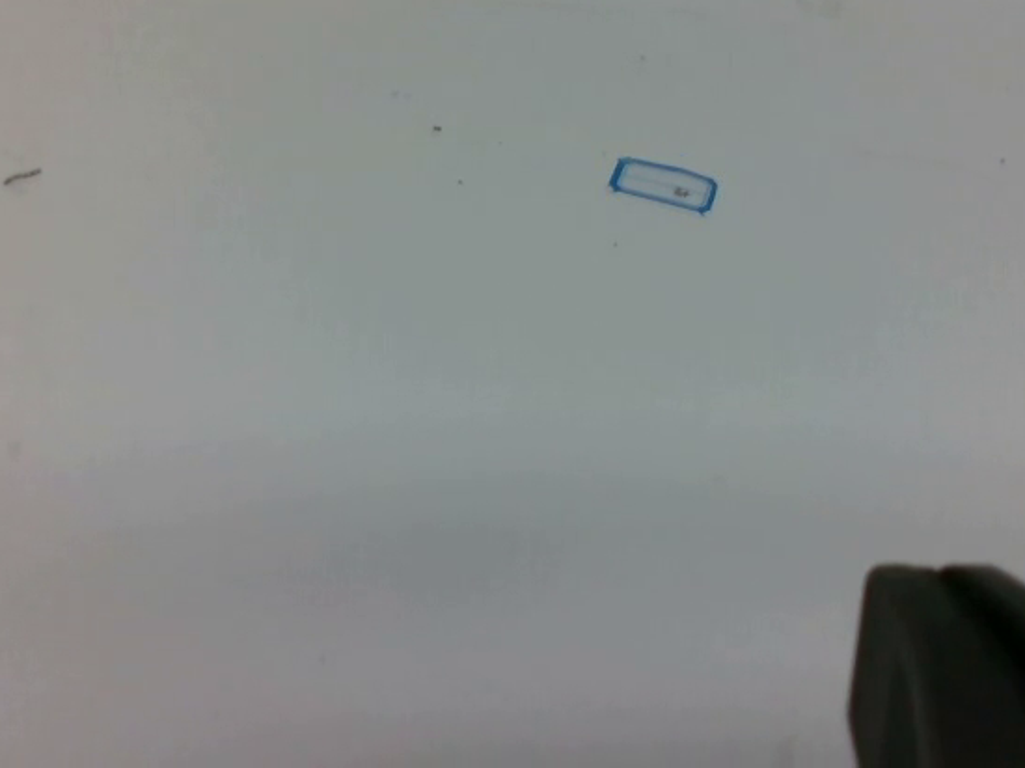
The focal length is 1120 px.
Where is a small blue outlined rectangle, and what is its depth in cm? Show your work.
Pixel: (643, 179)
Opposite edges: (616, 171), (715, 197)
Span in pixels = √((715 − 616)² + (197 − 171)²) = 102 px
Actual span ≈ 3.7 cm
Distance = focal length × actual span / span in pixels = 1120 × 3.7 / 102 = 40.6 cm
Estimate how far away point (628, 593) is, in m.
0.284
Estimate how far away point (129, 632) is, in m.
0.263
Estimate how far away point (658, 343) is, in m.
0.352
